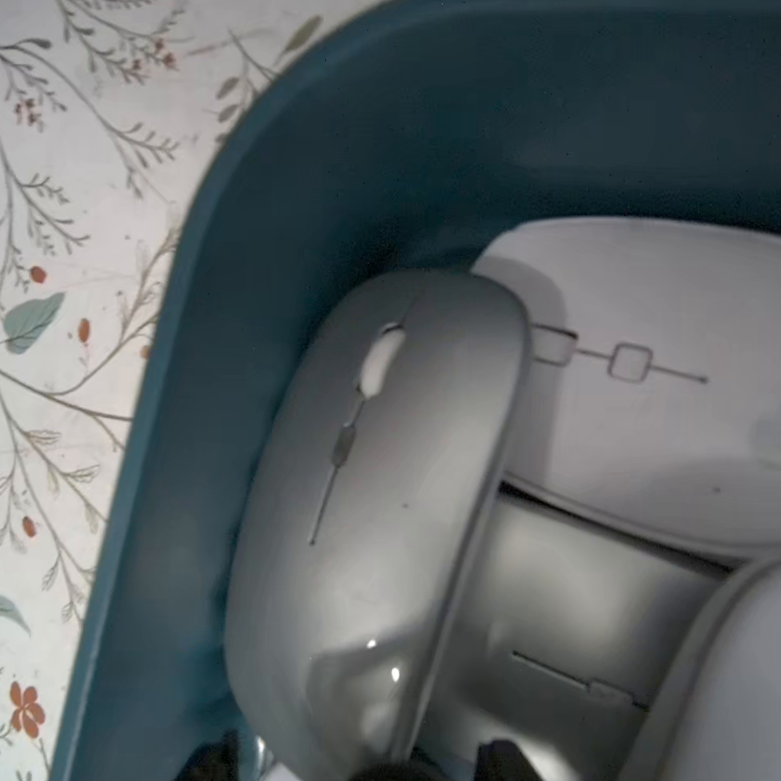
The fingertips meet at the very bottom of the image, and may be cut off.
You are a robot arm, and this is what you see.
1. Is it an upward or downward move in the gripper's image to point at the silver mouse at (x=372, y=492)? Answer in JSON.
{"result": "up"}
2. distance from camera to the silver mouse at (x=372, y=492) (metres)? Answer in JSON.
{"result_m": 0.103}
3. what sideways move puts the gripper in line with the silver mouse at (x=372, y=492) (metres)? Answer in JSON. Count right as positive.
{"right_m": 0.005}
